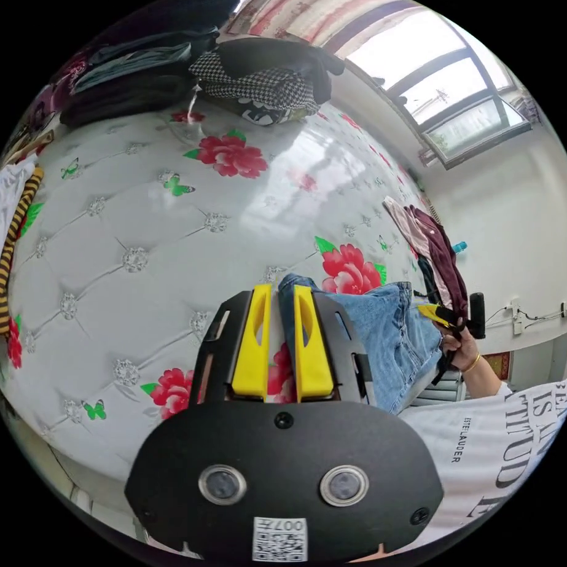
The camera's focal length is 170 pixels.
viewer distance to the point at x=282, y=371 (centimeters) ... 22
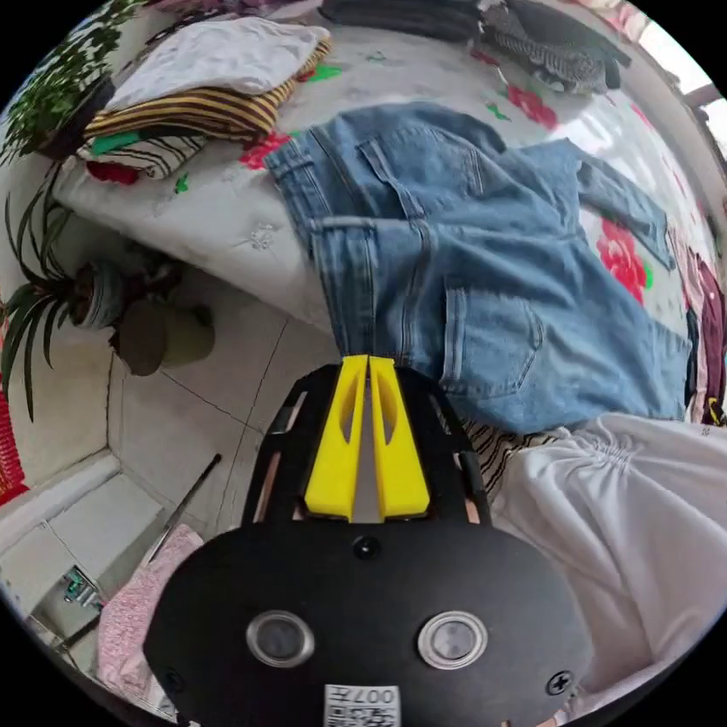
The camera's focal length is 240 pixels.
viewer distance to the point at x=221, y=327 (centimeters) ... 104
